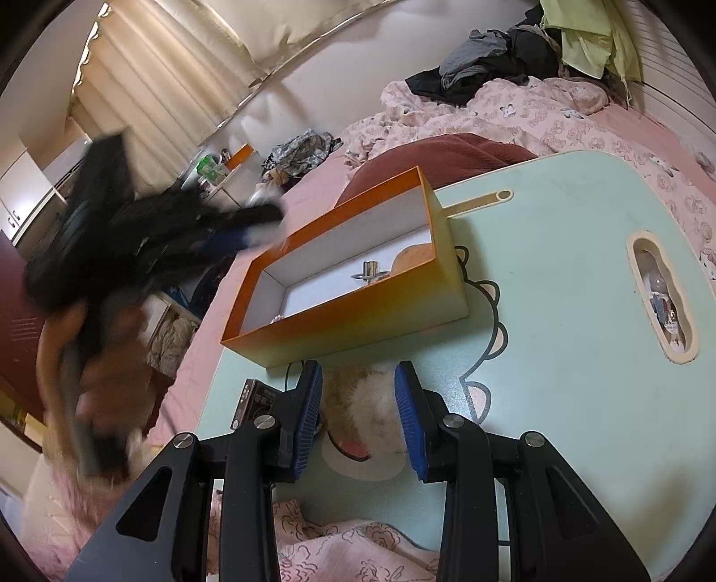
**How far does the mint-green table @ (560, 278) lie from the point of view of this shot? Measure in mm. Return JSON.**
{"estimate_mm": 159}

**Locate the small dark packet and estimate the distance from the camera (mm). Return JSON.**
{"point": [253, 401], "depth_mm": 242}

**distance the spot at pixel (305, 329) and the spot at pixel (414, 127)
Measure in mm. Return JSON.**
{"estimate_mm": 829}

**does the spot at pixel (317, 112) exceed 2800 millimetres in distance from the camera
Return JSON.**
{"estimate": false}

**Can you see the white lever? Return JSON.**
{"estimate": false}

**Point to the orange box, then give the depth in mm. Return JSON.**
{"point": [358, 318], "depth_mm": 209}

